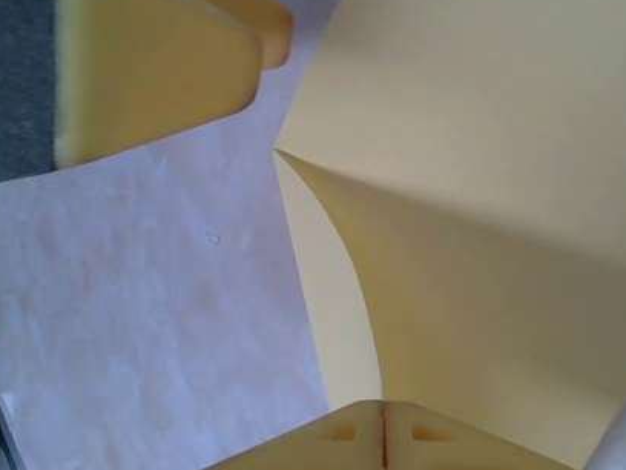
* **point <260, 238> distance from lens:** 205 millimeters
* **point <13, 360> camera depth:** 333 millimeters
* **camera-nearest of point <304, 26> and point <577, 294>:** point <577, 294>
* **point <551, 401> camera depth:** 128 millimeters
